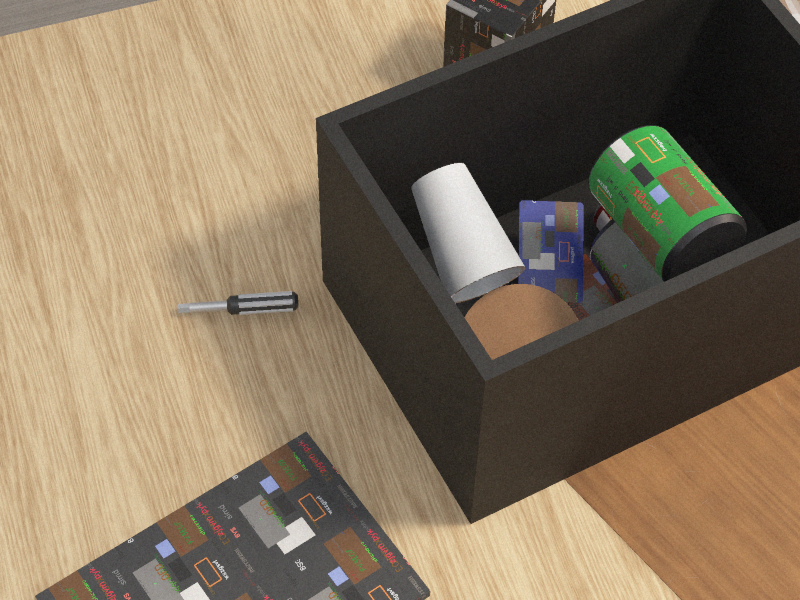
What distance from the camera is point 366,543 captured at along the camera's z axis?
1386 mm

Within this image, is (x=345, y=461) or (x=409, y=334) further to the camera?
(x=345, y=461)

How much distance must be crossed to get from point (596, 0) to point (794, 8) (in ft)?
3.51

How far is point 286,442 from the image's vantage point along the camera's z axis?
1446 mm

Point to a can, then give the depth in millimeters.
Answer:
(664, 202), 1304 millimeters

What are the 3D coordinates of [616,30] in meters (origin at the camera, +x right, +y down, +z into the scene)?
(0.173, -0.216, 1.431)

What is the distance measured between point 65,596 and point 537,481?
0.38 meters

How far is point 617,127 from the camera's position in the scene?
1.55m

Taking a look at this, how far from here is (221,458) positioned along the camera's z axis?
4.714ft

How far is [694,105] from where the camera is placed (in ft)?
5.19

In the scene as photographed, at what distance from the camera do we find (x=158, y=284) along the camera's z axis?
1.53m

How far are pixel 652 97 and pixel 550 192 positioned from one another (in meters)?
0.12

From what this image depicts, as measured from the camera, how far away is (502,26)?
1.52 metres

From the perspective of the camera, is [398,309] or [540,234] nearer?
[398,309]

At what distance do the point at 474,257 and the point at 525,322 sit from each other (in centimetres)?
8.5

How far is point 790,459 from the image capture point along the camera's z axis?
1441 mm

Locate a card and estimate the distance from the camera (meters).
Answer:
[552,247], 1.494 meters

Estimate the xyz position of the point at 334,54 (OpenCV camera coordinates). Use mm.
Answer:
(-61, -230, 1673)

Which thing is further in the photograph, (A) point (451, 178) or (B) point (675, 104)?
(B) point (675, 104)
